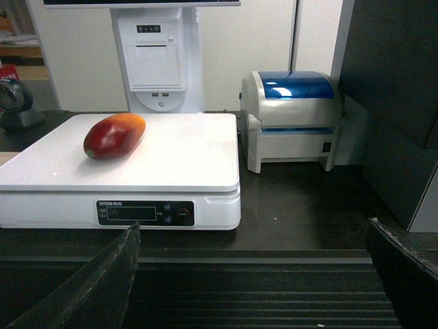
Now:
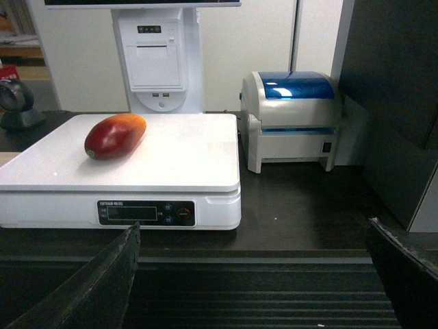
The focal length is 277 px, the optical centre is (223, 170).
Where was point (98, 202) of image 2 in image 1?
[98, 202]
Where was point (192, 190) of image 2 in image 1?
[192, 190]
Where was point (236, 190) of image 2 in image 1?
[236, 190]
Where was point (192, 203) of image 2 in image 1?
[192, 203]
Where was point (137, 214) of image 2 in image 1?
[137, 215]
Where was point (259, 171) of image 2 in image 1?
[258, 171]
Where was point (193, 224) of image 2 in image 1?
[192, 224]
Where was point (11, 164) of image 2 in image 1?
[10, 164]
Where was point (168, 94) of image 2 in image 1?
[168, 94]
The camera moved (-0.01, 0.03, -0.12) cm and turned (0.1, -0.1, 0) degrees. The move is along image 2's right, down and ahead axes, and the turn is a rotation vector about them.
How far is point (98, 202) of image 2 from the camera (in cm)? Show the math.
In image 1: (98, 202)
Lens distortion: small
Corrected for the turn = (98, 202) rotated by (-0.1, 0.1, 0) degrees = (99, 202)
Disparity in x = 99 - 98 = 1 px, too small to triangulate
Estimated depth ~ 36.6 cm
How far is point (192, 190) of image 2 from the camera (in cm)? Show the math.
In image 1: (192, 190)
Lens distortion: small
Corrected for the turn = (192, 190) rotated by (-0.1, 0.1, 0) degrees = (192, 190)
Disparity in x = 192 - 192 = 0 px, too small to triangulate
Estimated depth ~ 36.0 cm
